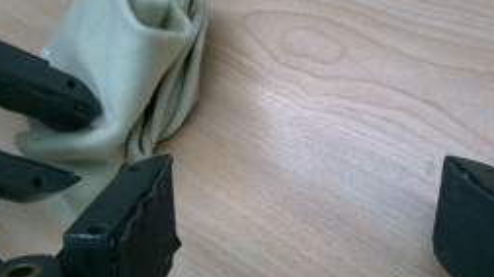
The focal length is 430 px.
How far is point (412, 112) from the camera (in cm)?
13.2
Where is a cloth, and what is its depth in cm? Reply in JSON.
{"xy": [127, 39], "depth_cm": 11.4}
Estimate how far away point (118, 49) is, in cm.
11.9
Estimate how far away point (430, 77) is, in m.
0.13
